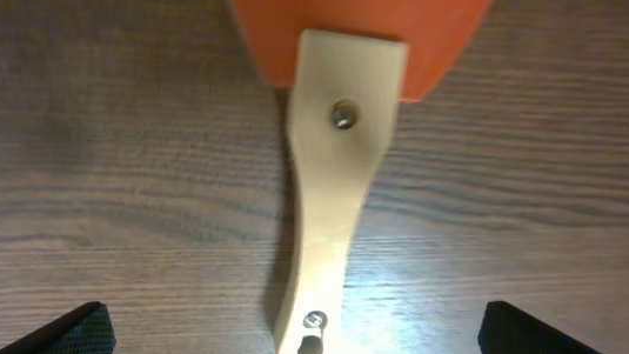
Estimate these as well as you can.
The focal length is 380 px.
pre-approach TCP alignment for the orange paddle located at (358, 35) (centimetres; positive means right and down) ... (2.1, -6.3)
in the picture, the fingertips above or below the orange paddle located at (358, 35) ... below
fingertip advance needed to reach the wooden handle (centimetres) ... 5.4
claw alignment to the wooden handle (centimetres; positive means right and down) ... (1.9, -5.4)
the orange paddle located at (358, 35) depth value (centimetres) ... 12.1
